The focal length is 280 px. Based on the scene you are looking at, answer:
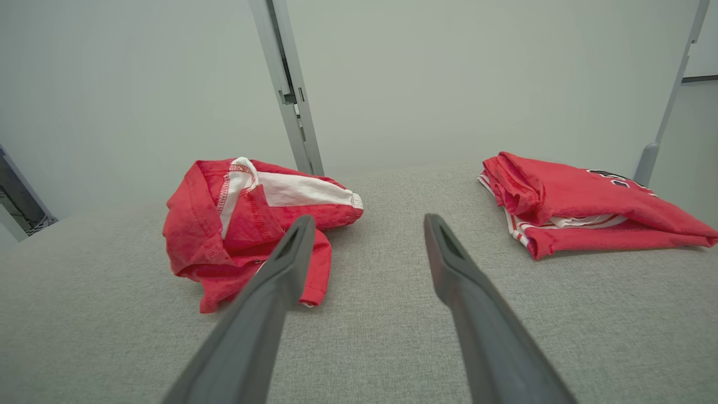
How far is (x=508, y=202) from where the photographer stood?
31.5 cm

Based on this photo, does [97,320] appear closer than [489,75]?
Yes

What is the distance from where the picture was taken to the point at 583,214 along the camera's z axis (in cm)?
27.2

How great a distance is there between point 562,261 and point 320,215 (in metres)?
0.240

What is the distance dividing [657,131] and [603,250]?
79.7cm

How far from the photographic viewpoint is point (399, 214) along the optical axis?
0.362m

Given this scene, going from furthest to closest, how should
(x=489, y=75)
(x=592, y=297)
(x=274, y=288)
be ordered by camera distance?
(x=489, y=75), (x=592, y=297), (x=274, y=288)

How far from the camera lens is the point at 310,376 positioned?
206 mm

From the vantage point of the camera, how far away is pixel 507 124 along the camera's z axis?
2.451 ft

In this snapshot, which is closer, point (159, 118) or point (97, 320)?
point (97, 320)

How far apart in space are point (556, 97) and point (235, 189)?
32.25 inches

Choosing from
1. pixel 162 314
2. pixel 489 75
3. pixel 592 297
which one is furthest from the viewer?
pixel 489 75

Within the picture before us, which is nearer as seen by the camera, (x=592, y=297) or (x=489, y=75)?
(x=592, y=297)

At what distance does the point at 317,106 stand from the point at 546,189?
0.600 meters

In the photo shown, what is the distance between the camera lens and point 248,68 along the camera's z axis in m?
0.709

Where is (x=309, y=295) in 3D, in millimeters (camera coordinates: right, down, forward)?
(-42, 81, 237)

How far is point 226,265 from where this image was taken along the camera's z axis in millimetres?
247

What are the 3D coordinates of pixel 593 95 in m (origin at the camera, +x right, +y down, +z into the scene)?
(0.613, -0.275, 0.701)

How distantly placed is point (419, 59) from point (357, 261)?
582 mm

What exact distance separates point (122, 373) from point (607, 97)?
106.4cm

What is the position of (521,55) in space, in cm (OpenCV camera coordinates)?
(39.8, -35.6, 66.3)

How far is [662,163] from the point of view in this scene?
2.476 feet

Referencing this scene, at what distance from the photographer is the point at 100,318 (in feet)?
0.908
